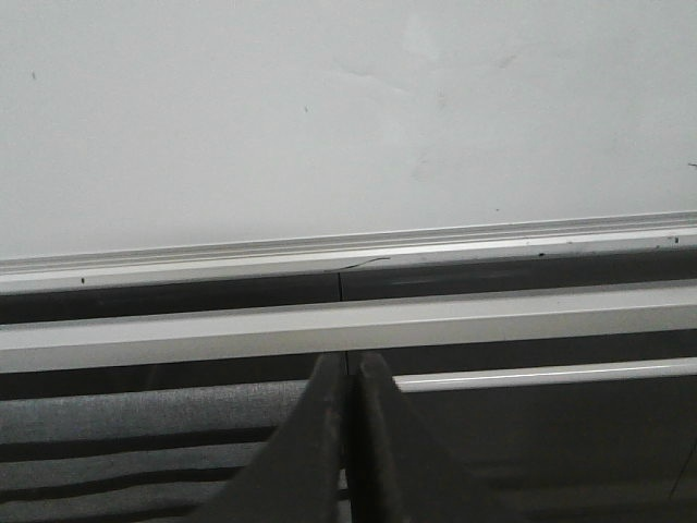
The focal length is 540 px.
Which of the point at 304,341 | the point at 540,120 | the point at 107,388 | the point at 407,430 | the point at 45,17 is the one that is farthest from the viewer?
the point at 107,388

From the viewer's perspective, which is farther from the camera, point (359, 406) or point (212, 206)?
point (212, 206)

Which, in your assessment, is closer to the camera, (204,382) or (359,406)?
(359,406)

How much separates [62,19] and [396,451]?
19.7cm

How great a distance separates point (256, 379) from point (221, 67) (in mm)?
190

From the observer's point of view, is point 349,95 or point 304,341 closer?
point 349,95

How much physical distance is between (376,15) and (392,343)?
169 millimetres

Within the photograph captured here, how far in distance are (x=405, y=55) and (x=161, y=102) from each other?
98mm

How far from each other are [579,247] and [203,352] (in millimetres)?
202

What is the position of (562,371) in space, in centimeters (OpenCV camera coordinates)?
(12.6, 7.7, 31.9)

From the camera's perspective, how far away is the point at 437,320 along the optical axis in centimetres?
28.6

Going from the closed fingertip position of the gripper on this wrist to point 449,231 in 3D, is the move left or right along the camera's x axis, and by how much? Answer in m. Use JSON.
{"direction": "right", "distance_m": 0.048}

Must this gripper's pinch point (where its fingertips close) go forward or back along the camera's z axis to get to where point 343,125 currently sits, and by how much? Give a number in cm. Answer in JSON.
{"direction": "forward", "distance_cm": 10.7}

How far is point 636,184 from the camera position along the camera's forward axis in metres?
0.243

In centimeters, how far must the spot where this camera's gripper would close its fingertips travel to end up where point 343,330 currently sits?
17.1

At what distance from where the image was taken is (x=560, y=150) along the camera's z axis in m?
0.232

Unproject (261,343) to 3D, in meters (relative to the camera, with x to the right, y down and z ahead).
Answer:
(-0.047, 0.056, 0.291)

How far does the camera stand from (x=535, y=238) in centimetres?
25.8

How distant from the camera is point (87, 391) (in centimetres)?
31.9

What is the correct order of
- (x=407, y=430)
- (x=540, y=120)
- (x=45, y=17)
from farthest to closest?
(x=540, y=120) → (x=45, y=17) → (x=407, y=430)

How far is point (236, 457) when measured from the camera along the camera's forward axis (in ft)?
1.132

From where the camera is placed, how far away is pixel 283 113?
219 millimetres

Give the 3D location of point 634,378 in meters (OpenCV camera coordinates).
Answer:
(0.171, 0.083, 0.326)

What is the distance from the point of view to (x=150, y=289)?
0.270m

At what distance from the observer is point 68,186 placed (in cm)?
23.5

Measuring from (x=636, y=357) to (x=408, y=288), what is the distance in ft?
0.485

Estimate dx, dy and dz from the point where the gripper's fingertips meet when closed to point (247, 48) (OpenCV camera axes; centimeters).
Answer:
(-3.8, -10.5, 8.8)
